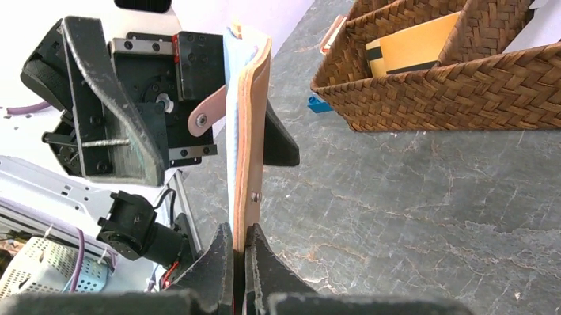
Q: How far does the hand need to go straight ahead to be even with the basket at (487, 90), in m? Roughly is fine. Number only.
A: 0.12
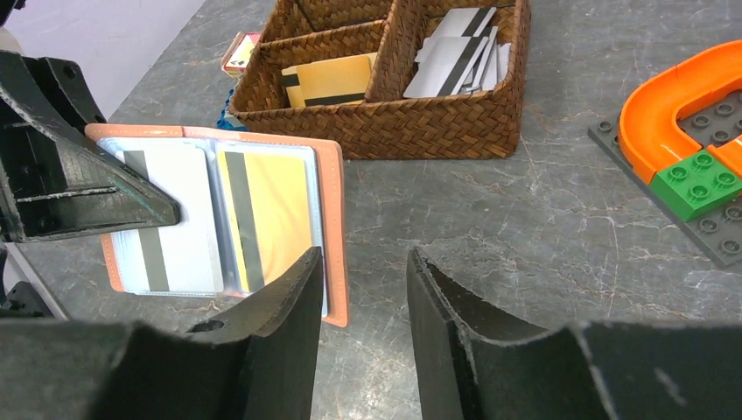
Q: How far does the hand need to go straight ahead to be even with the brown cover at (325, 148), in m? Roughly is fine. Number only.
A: 0.05
